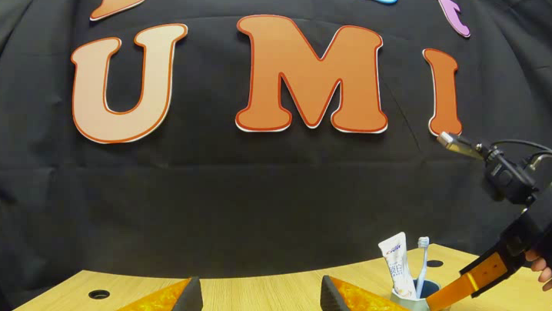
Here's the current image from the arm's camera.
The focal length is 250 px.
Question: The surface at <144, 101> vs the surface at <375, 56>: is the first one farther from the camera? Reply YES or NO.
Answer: NO

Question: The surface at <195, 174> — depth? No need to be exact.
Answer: Looks like 50 cm.

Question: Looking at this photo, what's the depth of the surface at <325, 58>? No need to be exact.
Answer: About 52 cm from the camera.

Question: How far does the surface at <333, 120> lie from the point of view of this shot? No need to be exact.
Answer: Somewhere near 54 cm.

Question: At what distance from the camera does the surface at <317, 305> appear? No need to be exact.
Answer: Roughly 43 cm.

